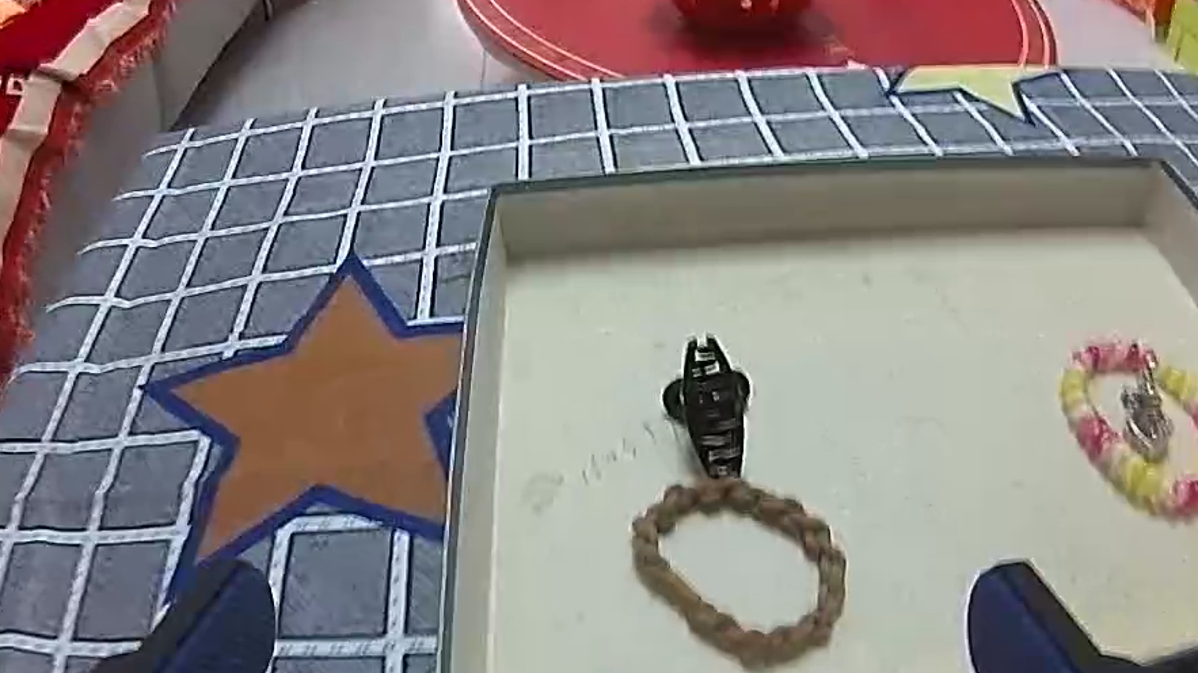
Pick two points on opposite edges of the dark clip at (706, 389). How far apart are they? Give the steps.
True size ≈ 3.6 cm
Endpoints: (698, 461), (713, 339)
Apparent size = √((713 - 698)² + (461 - 339)²) = 123 px
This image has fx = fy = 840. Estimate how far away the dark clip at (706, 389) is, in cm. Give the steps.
Depth = focal length × true size / apparent size = 840 × 3.6 / 123 = 24.6 cm
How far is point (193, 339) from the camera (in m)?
0.310
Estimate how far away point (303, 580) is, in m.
0.230
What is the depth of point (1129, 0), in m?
1.865
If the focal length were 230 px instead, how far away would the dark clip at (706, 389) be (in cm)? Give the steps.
Depth = focal length × true size / apparent size = 230 × 3.6 / 123 = 6.7 cm
